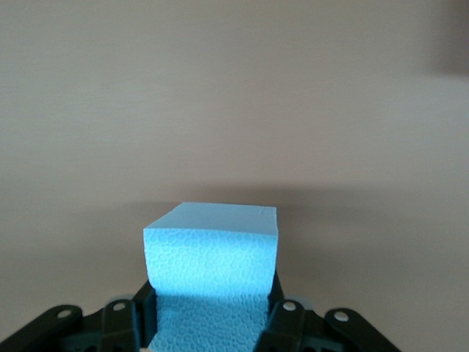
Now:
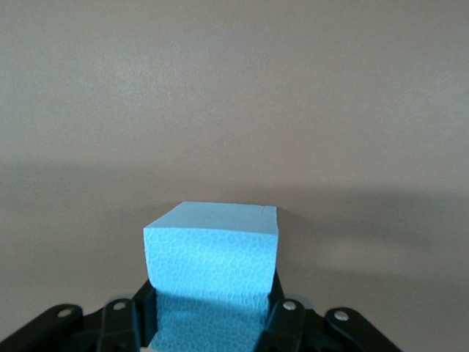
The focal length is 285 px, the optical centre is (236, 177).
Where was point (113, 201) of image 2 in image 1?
[407, 256]
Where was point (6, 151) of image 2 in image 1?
[323, 223]
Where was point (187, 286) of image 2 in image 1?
moved
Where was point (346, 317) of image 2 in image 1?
on the gripper
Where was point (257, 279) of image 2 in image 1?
moved
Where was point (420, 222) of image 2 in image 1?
out of view
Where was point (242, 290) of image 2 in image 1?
moved
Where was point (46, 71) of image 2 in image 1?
[363, 160]
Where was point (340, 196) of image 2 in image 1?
out of view
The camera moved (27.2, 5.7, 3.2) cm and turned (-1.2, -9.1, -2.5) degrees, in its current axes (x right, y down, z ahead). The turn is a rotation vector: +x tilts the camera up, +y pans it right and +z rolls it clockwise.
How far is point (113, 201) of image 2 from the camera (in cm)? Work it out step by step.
Same point in image 1: (407, 256)
Lens distortion: small
Without the rotation = (407, 256) rotated by (1.2, 9.1, 2.5) degrees = (470, 268)
Parallax in x = 470 - 113 = 357 px
Pixels from centre = 470 - 236 = 234 px
Depth = (focal length · move right - pixels from centre · move ahead) / parallax = (285 · 27.2 - 234 · 3.2) / 357 = (7752 - 748.8) / 357 = 7003.2 / 357 = 19.6 cm
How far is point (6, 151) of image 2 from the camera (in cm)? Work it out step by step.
Same point in image 1: (323, 223)
Lens distortion: small
Without the rotation = (323, 223) rotated by (1.2, 9.1, 2.5) degrees = (373, 225)
Parallax in x = 373 - 6 = 367 px
Pixels from centre = 373 - 236 = 137 px
Depth = (focal length · move right - pixels from centre · move ahead) / parallax = (285 · 27.2 - 137 · 3.2) / 367 = (7752 - 438.4) / 367 = 7313.6 / 367 = 19.9 cm
